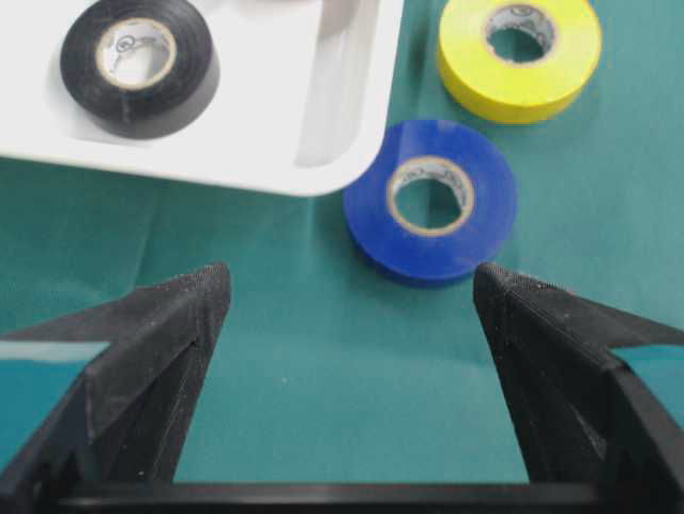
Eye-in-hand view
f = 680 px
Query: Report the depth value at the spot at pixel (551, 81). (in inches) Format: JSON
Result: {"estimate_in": 12.2}
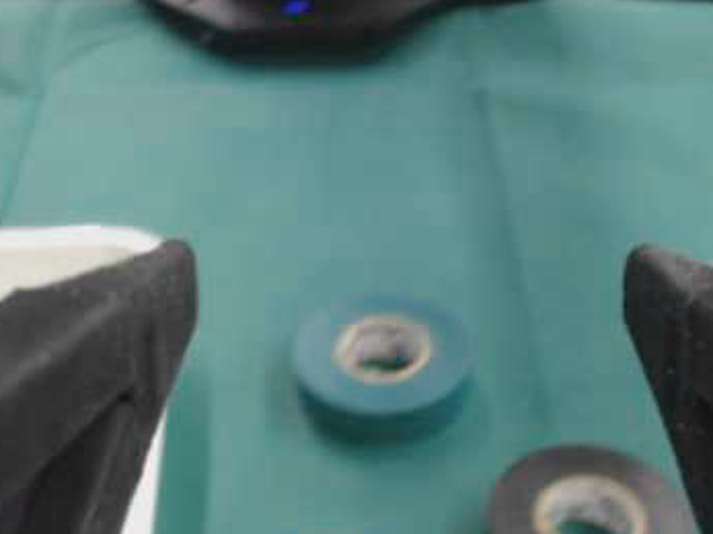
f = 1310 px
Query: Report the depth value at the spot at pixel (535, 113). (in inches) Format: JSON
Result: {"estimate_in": 27.5}
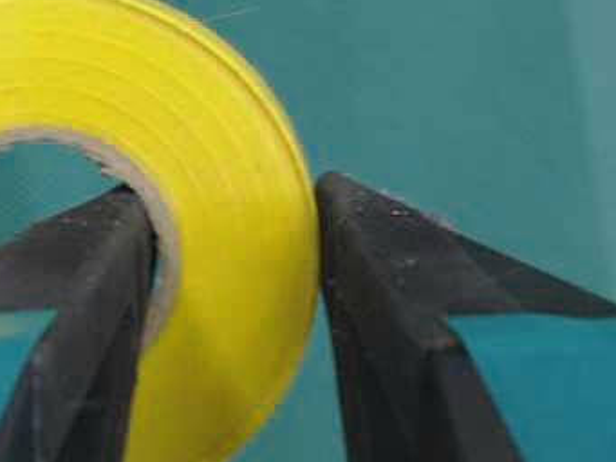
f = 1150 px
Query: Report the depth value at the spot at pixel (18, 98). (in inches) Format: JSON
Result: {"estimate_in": 5.2}
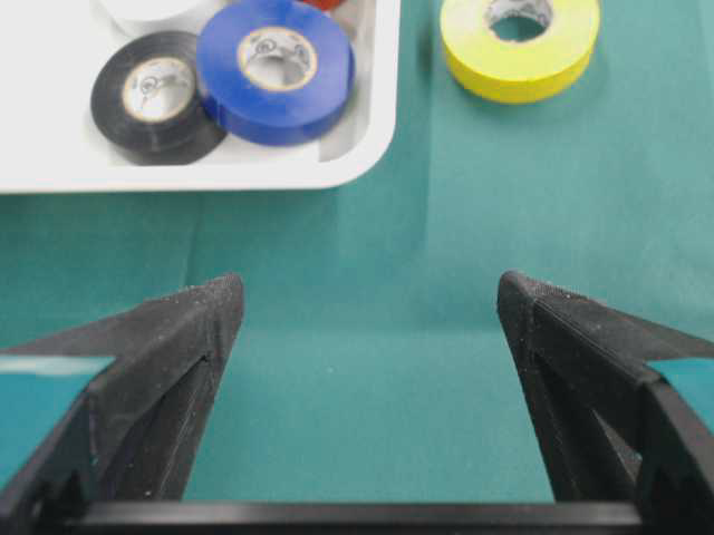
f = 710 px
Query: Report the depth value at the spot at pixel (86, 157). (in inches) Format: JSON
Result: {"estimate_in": 14.3}
